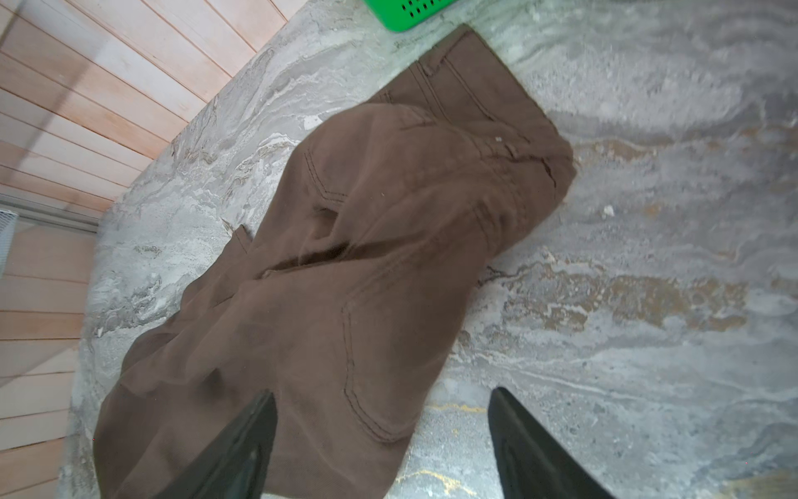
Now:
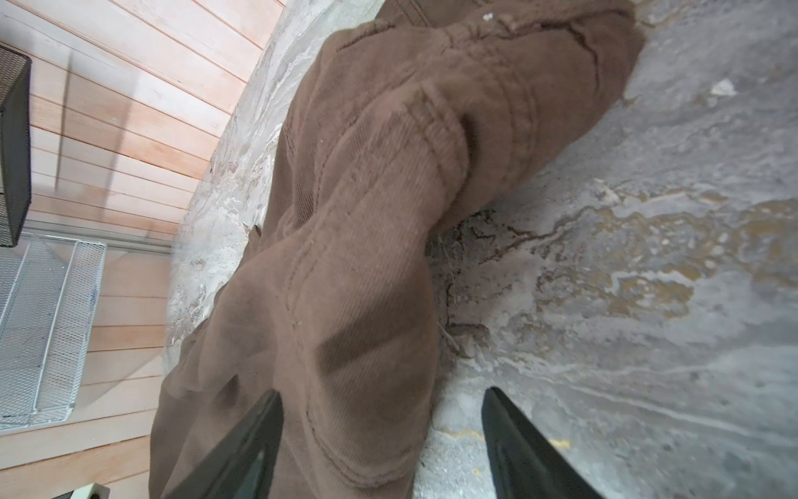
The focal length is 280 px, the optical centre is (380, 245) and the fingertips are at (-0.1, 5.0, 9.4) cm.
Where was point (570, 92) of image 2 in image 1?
[543, 204]
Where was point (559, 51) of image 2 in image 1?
[539, 177]
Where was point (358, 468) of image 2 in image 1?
[389, 427]
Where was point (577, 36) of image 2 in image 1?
[546, 168]
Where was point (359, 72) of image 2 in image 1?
[415, 154]
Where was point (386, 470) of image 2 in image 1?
[403, 430]
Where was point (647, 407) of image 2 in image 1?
[560, 382]
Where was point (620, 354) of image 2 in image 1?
[549, 351]
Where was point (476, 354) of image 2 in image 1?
[459, 351]
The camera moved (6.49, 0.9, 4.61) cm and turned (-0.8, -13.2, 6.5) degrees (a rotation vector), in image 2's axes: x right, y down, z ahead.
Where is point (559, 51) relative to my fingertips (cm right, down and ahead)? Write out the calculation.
In image 1: (539, 177)
Lens distortion: small
Without the rotation = (539, 177) rotated by (0.8, 13.2, -6.5) degrees = (629, 135)
Parallax in y = 135 - 51 = 84 px
Pixels from centre = 135 - 245 = -110 px
Depth = (focal length * move down - pixels from centre * move ahead) / parallax = (280 * 0.9 - (-110) * 4.61) / 84 = (252 - (-507.1)) / 84 = 759.1 / 84 = 9.0 cm
Right of the camera ≈ 5.8 cm
Down from the camera ≈ -5.9 cm
Offset = (right, down, depth) - fingertips = (5.8, -5.9, 9.0) - (-0.1, 5.0, 9.4) = (5.9, -10.9, -0.4) cm
Would the fingertips close on that exact spot? no
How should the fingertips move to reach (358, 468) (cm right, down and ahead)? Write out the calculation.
In image 1: (389, 427)
Lens distortion: small
Without the rotation = (389, 427) rotated by (0.8, 13.2, -6.5) degrees = (476, 423)
Parallax in x = 476 - 358 = 118 px
Pixels from centre = 476 - 380 = 96 px
Depth = (focal length * move right - pixels from centre * move ahead) / parallax = (280 * 6.49 - 96 * 4.61) / 118 = (1817.2 - 442.56) / 118 = 1374.64 / 118 = 11.6 cm
Right of the camera ≈ -0.9 cm
Down from the camera ≈ 8.7 cm
Offset = (right, down, depth) - fingertips = (-0.9, 8.7, 11.6) - (-0.1, 5.0, 9.4) = (-0.8, 3.7, 2.2) cm
Would the fingertips close on that exact spot? no
